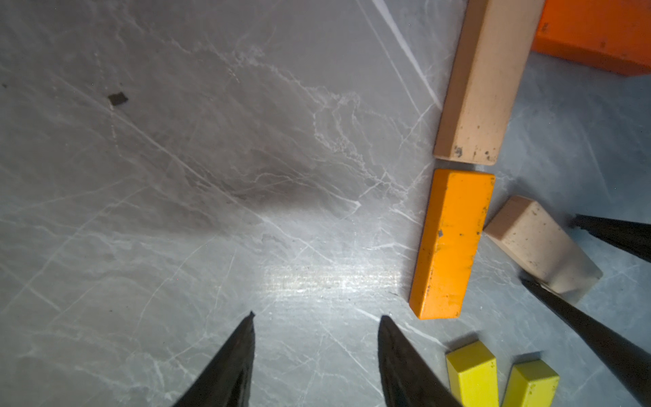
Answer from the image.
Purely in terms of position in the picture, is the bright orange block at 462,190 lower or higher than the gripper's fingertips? higher
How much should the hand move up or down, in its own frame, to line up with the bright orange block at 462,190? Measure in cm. 4 cm up
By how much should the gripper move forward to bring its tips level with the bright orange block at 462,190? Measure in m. 0.05 m
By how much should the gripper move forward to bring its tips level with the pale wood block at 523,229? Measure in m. 0.05 m
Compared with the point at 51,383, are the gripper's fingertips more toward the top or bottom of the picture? top
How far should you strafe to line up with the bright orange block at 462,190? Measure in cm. 8 cm to the right
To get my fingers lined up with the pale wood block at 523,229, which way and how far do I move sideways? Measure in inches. 5 in to the right
